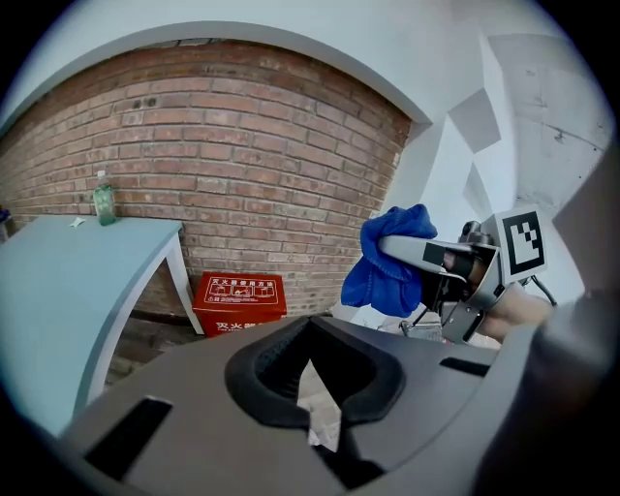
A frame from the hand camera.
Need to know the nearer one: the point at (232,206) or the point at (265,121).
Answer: The point at (265,121).
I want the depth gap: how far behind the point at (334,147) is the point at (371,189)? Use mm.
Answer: Approx. 152 mm.
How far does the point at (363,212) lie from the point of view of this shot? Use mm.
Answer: Approx. 736 mm.
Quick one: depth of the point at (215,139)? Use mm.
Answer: Approx. 385 mm.
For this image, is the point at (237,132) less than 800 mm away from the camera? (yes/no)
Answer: Yes.
